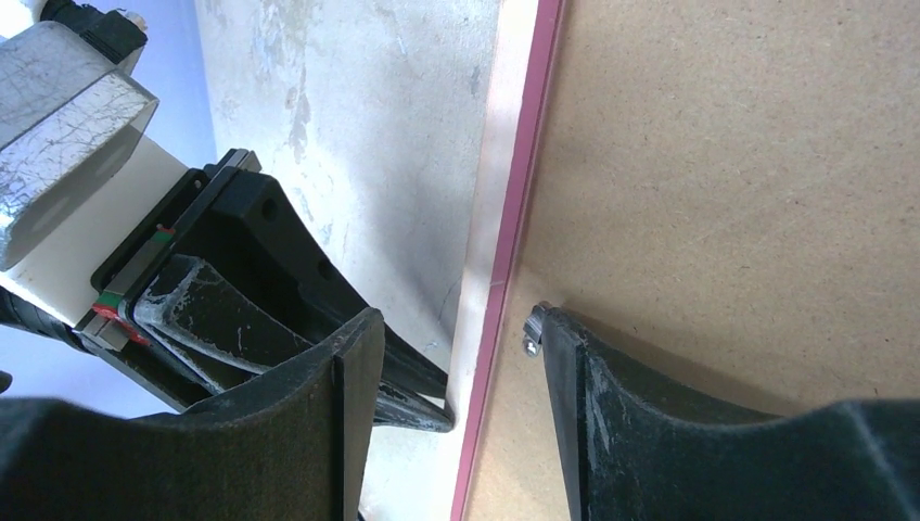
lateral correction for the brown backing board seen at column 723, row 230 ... right
